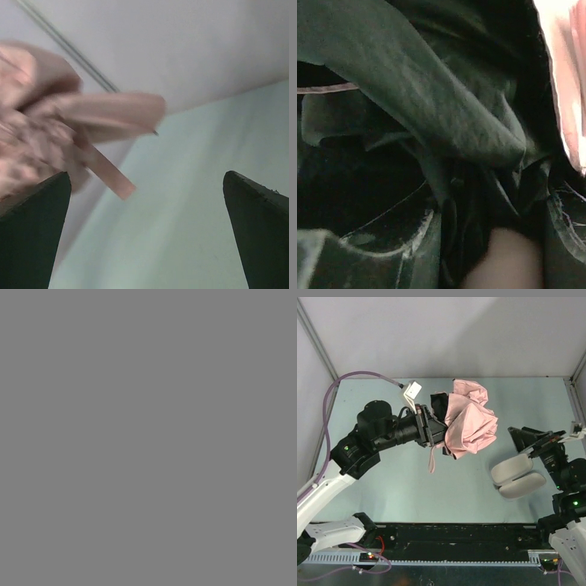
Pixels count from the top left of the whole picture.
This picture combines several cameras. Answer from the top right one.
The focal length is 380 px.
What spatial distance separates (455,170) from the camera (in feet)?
0.329

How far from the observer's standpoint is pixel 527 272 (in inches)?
3.91

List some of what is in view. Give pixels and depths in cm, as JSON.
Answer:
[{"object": "little pink handle", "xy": [498, 268], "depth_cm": 9.8}]

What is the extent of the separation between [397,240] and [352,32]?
0.046 m

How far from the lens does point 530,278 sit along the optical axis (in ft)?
0.323

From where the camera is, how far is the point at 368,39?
0.283 feet

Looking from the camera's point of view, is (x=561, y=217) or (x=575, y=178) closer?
(x=561, y=217)

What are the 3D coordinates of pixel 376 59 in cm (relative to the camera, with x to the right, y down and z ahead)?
(-1.4, -1.9, 8.7)

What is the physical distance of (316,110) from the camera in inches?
4.13

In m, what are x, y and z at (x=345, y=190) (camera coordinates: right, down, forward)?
(-0.027, 0.013, 0.115)

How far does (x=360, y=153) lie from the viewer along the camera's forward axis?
0.364 ft

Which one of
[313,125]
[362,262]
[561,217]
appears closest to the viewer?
[362,262]

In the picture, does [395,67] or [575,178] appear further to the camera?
[575,178]

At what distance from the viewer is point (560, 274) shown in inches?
2.64

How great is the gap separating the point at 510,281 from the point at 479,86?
0.050m

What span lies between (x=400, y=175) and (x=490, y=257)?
0.035m

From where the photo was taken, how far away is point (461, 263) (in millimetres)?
101

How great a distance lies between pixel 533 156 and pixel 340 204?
0.058 m
